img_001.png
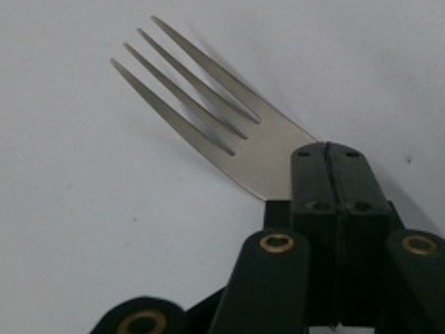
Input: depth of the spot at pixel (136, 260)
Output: Seen from the camera, the spot at pixel (136, 260) lies at a depth of 11.7 centimetres.
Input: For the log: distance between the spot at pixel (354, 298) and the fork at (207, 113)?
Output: Taking depth into account, the spot at pixel (354, 298) and the fork at (207, 113) are 6.2 centimetres apart.
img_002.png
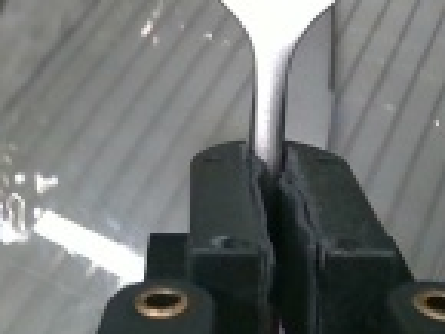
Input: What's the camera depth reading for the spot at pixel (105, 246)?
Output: Along the camera's viewing axis, the spot at pixel (105, 246) is 20.2 centimetres out.
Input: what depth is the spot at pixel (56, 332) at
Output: The depth at the spot at pixel (56, 332) is 18.8 centimetres.
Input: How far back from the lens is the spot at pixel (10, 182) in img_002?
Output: The photo places the spot at pixel (10, 182) in img_002 at a depth of 21.2 centimetres.
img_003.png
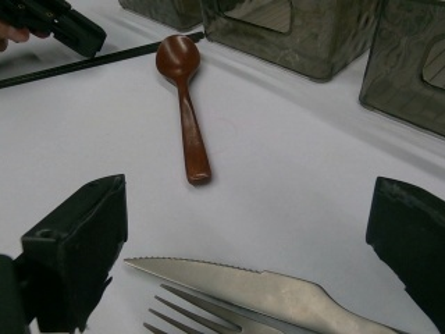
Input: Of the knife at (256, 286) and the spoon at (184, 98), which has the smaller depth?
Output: Checking the knife at (256, 286) against the spoon at (184, 98), the one with less depth is the knife.
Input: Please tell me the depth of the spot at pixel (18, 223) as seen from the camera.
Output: Looking through the camera, the spot at pixel (18, 223) is about 18.9 centimetres away.
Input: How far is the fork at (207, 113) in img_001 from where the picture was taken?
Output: From where the picture was taken, the fork at (207, 113) in img_001 is about 11.2 centimetres away.
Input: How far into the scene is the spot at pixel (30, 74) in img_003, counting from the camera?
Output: From where the picture was taken, the spot at pixel (30, 74) in img_003 is about 31.6 centimetres away.
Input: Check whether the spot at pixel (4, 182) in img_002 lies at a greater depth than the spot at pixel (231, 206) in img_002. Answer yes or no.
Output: yes
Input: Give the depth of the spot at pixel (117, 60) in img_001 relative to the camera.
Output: Measured from the camera, the spot at pixel (117, 60) in img_001 is 13.8 centimetres away.
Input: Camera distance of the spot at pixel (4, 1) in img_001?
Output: The camera is separated from the spot at pixel (4, 1) in img_001 by 15.9 centimetres.
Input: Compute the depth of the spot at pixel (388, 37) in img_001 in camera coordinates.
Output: From where the picture was taken, the spot at pixel (388, 37) in img_001 is about 11.6 centimetres away.
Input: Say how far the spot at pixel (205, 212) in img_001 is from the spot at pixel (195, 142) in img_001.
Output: The distance from the spot at pixel (205, 212) in img_001 to the spot at pixel (195, 142) in img_001 is 1.9 centimetres.
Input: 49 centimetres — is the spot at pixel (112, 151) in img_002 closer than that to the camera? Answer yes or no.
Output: yes
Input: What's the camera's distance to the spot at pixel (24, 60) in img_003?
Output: The spot at pixel (24, 60) in img_003 appears at a camera distance of 35.0 centimetres.
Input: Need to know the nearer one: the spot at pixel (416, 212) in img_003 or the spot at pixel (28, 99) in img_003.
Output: Comparing the spot at pixel (416, 212) in img_003 with the spot at pixel (28, 99) in img_003, the nearer to the camera is the spot at pixel (416, 212) in img_003.
